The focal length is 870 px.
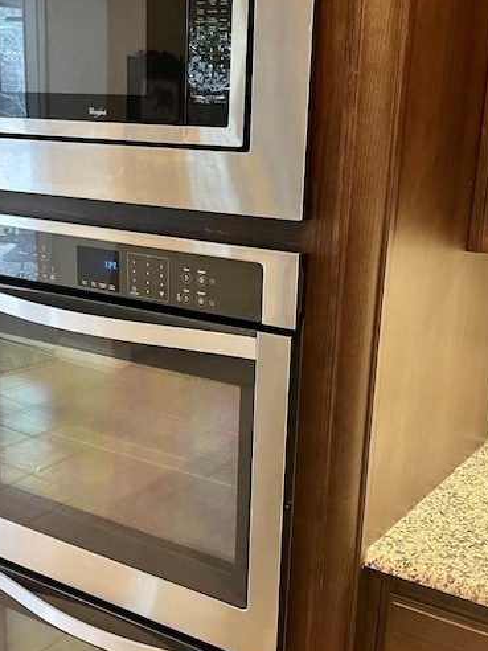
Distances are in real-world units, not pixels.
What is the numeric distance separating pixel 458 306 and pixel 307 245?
40cm

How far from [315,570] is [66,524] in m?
0.47

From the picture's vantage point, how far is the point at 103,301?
4.29 ft

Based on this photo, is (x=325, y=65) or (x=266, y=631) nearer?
(x=325, y=65)

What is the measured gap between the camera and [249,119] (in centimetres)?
110

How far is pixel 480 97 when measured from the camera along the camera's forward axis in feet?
4.30

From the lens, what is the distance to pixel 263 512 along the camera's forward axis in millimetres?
1203

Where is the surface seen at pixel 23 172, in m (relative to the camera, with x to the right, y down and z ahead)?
(-0.34, -0.24, 1.37)

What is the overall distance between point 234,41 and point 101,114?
0.25m

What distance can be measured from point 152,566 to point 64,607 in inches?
9.9

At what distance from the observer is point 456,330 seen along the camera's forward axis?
1429 millimetres

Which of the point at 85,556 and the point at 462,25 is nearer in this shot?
the point at 462,25

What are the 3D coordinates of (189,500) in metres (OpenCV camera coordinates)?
(-0.08, 0.26, 1.30)

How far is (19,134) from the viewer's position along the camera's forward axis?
1355 millimetres

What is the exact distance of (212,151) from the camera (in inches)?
45.0

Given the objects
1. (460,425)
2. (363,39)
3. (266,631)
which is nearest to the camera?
(363,39)

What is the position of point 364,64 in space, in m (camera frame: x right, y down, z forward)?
(0.14, -0.30, 1.04)

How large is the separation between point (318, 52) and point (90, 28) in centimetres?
36

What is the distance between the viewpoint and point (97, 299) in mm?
1314

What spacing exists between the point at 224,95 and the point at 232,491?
0.54 metres

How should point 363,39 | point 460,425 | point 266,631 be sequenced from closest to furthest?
point 363,39
point 266,631
point 460,425

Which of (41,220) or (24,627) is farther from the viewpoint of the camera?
(24,627)

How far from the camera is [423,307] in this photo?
1265 millimetres
